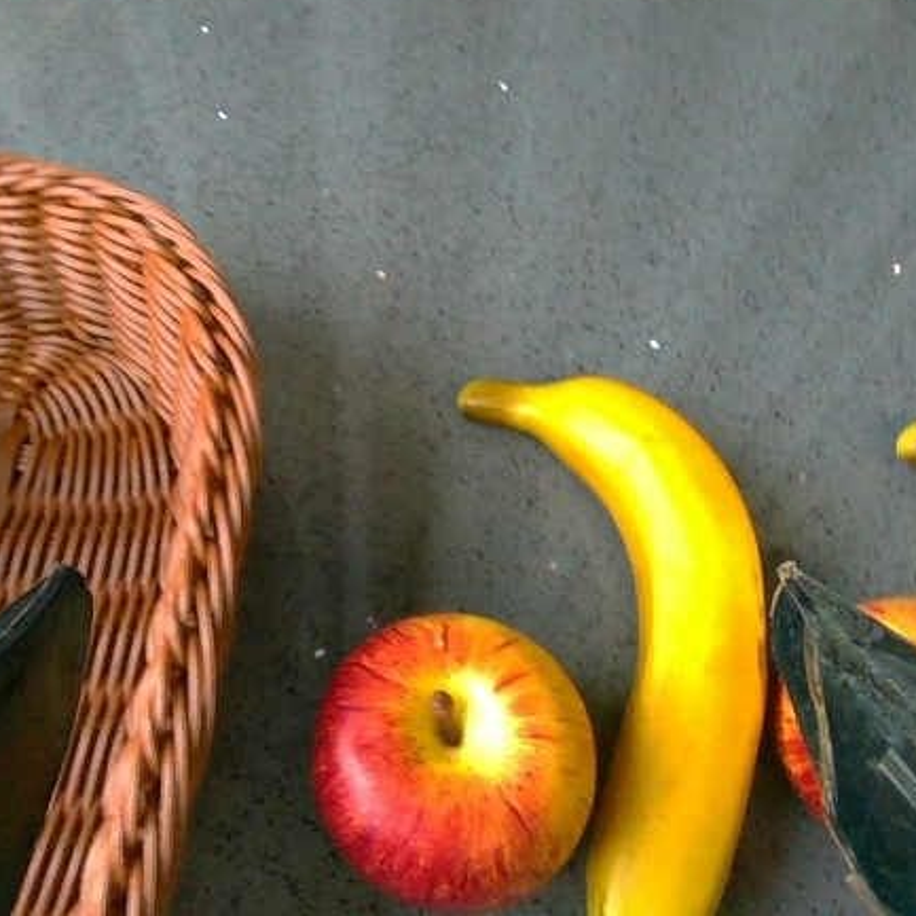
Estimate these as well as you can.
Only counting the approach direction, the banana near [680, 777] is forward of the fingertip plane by seven centimetres.
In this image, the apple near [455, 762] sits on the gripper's right.
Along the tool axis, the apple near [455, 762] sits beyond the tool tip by six centimetres.
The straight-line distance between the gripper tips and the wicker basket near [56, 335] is twenty-seven centimetres.
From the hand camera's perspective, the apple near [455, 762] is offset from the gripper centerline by ten centimetres down.
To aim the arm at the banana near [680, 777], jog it eight centimetres right and twelve centimetres down.
